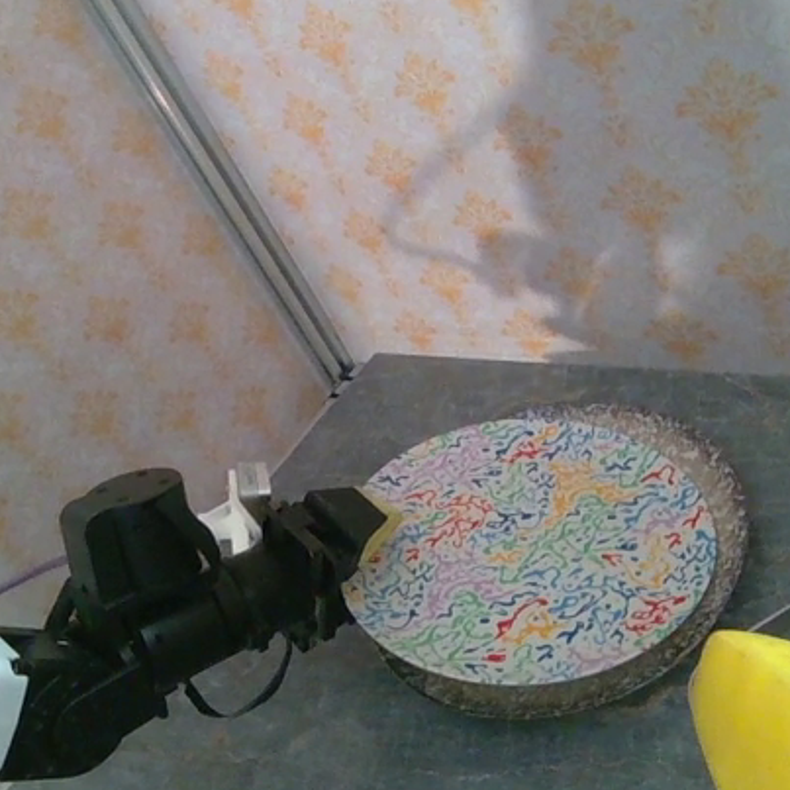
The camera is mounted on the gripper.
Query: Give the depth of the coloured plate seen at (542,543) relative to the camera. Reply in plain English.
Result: Relative to the camera, the coloured plate seen at (542,543) sits at a depth of 20.5in.
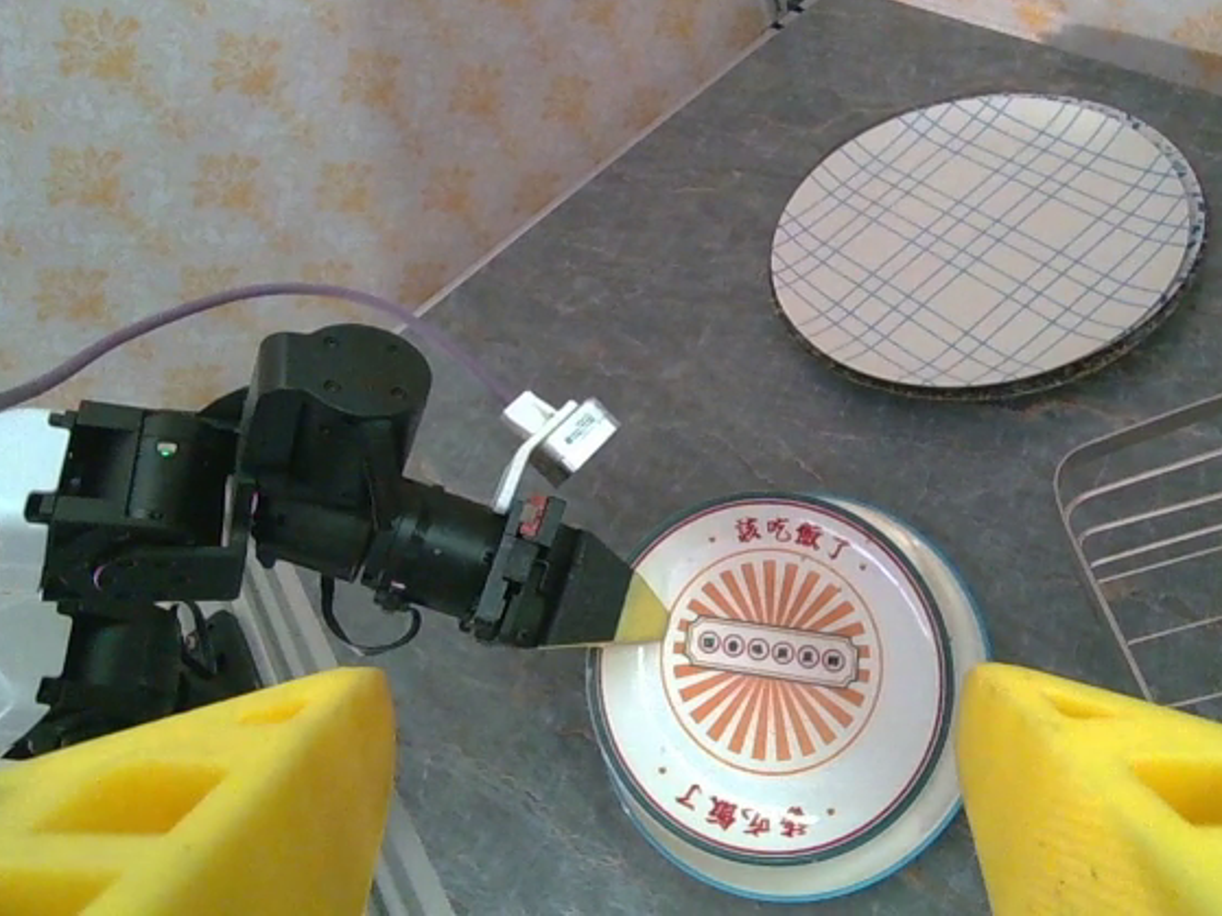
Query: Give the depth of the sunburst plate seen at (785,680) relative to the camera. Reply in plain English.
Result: Relative to the camera, the sunburst plate seen at (785,680) sits at a depth of 17.2in.
